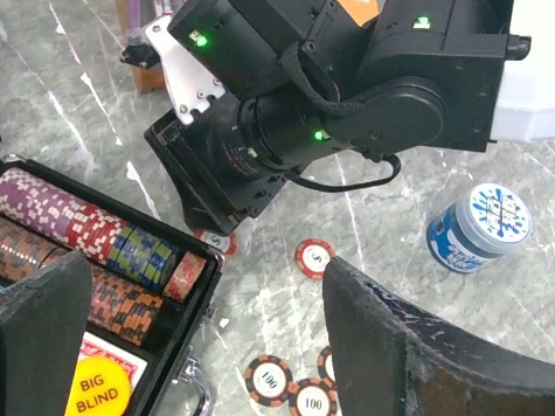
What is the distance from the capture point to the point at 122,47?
53.2cm

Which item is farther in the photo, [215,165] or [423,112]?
[215,165]

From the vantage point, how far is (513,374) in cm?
6.8

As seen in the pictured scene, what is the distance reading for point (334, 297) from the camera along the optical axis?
133mm

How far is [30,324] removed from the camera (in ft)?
0.321

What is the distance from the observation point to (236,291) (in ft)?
1.441

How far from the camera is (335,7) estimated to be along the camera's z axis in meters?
0.273

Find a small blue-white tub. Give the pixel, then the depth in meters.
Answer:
(478,228), 0.459 meters

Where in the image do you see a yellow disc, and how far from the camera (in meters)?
(98, 393), 0.337 meters

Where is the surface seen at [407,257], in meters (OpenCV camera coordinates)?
(0.125, 0.048, 0.506)

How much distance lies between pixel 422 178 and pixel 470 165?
6.8 cm

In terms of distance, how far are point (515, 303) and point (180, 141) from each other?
372 millimetres

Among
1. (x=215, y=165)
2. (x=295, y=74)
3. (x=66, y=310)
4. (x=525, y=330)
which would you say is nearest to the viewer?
(x=66, y=310)

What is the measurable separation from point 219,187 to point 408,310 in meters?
0.262

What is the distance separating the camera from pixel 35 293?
0.102 m

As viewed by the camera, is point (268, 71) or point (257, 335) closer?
point (268, 71)

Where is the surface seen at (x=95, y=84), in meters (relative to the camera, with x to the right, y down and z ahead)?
(-0.187, -0.126, 0.500)

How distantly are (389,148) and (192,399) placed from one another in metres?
0.251

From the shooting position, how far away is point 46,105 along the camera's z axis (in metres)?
0.472
